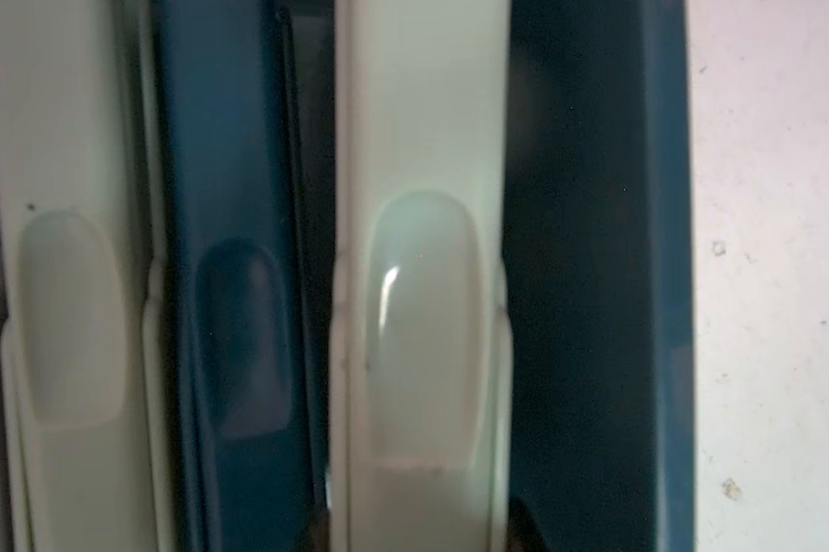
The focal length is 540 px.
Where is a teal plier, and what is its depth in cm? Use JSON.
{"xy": [242, 304], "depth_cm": 10.0}
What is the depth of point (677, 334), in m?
0.081
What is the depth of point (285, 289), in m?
0.102
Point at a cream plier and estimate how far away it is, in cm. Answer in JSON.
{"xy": [428, 94], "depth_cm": 6.9}
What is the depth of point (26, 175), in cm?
9.1
